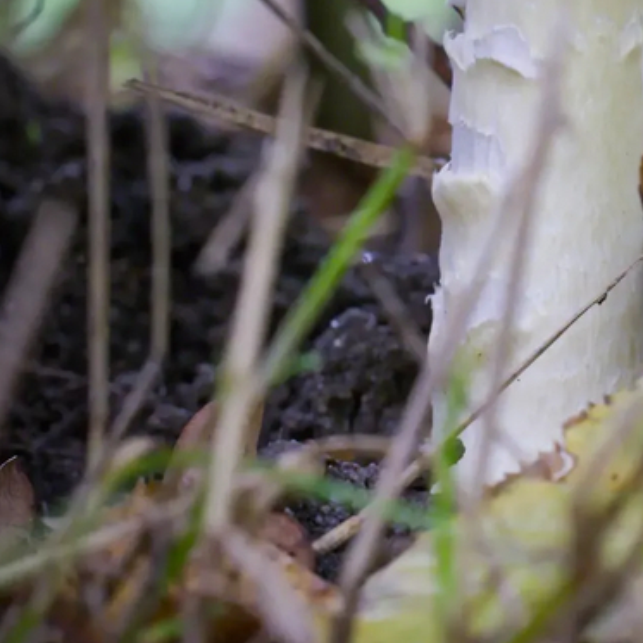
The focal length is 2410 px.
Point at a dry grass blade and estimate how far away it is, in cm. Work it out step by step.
Location: (447, 350)
Endpoints: (349, 611), (555, 64)
Apparent size = sqrt((555 - 349)**2 + (611 - 64)**2) = 585 px
Physical size ~ 4.9 cm
Distance from the camera = focal length * physical size / apparent size = 2410 * 4.9 / 585 = 20.2 cm
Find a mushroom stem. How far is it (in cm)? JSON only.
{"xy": [528, 23], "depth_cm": 27.8}
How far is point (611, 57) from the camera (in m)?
0.281
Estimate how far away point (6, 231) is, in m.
0.324
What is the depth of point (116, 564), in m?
0.217
